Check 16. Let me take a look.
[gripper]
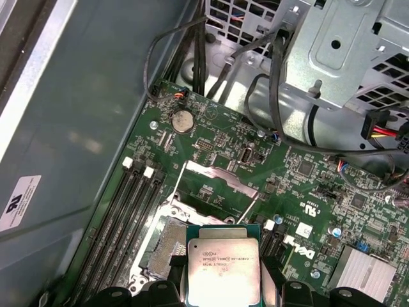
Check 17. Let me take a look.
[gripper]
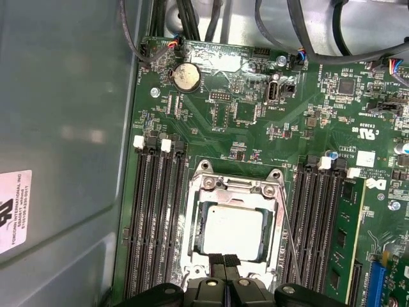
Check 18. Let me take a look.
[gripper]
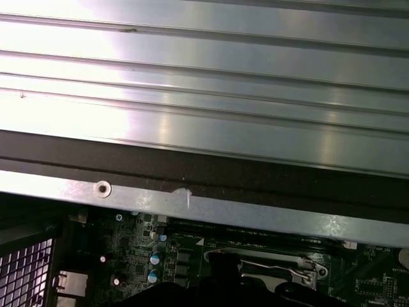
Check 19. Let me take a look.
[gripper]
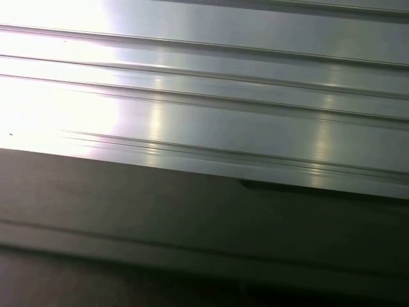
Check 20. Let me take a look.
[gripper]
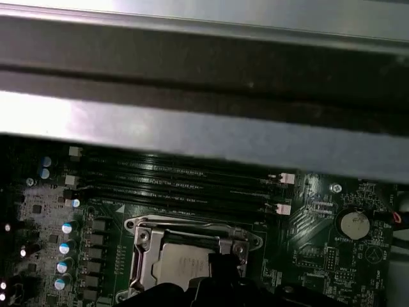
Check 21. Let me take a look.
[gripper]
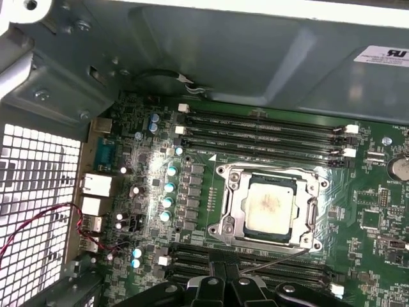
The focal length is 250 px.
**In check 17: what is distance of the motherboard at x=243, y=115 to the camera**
The depth is 197 millimetres.

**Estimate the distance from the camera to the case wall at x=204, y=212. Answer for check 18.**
Depth: 71 millimetres.

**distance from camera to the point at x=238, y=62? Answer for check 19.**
Its depth is about 194 millimetres.

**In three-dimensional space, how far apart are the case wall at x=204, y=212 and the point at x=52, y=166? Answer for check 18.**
I'd say 47 millimetres.

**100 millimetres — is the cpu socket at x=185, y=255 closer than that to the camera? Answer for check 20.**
no

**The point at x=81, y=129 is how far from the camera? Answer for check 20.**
I'd say 40 millimetres.

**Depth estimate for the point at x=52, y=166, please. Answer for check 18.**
Estimated at 74 millimetres.

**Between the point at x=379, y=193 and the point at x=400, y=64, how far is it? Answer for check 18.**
Roughly 224 millimetres in a straight line.

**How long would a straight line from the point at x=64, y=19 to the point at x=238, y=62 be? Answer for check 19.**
Best guess: 142 millimetres.

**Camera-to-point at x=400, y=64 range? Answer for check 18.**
224 millimetres from the camera.

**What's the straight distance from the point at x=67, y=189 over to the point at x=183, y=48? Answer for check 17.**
Straight line: 131 millimetres.

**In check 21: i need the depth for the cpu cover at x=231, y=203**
The depth is 227 millimetres.

